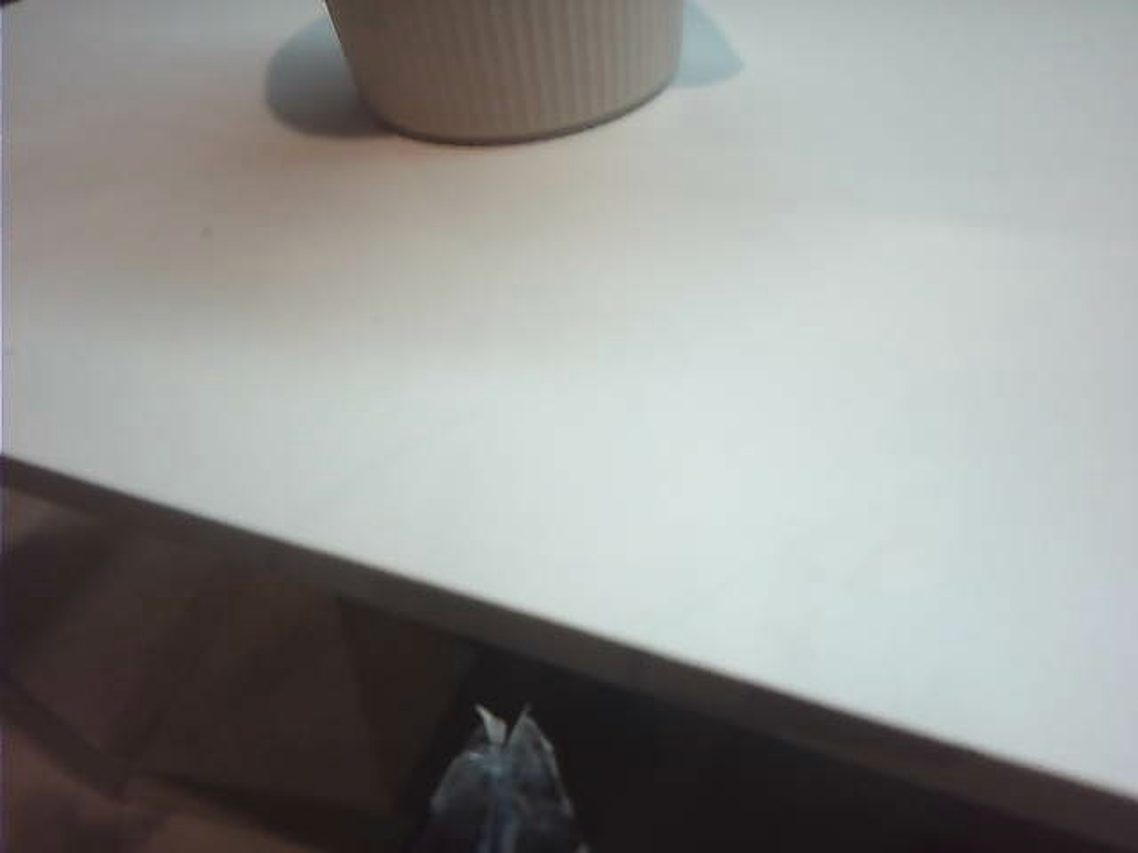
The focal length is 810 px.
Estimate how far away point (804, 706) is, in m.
0.191
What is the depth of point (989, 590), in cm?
20.5
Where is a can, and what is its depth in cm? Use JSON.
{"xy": [507, 73], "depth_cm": 39.5}
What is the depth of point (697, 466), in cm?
24.5
